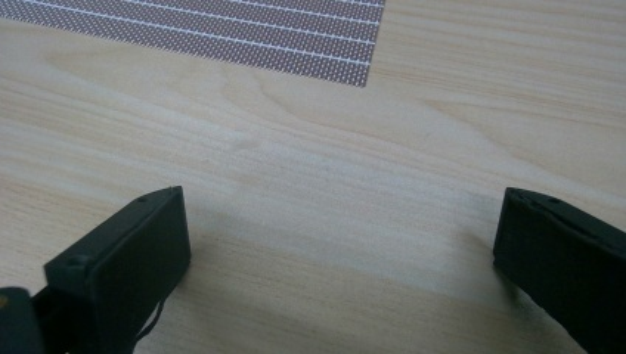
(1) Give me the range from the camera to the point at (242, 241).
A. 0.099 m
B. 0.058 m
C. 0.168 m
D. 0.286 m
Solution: A. 0.099 m
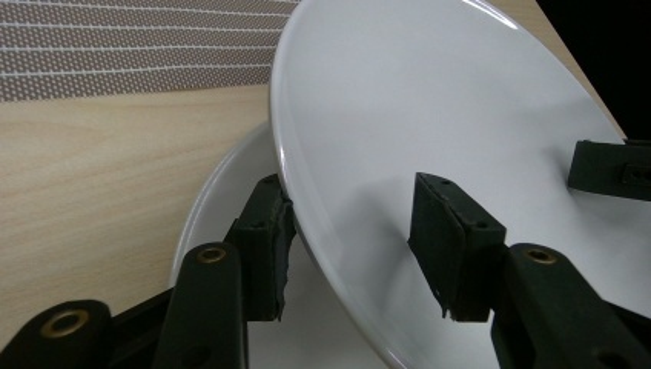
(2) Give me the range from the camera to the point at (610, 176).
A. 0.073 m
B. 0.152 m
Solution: B. 0.152 m
